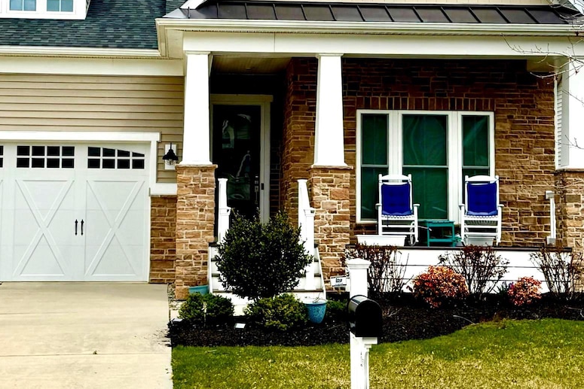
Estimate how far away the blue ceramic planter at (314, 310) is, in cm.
892.2
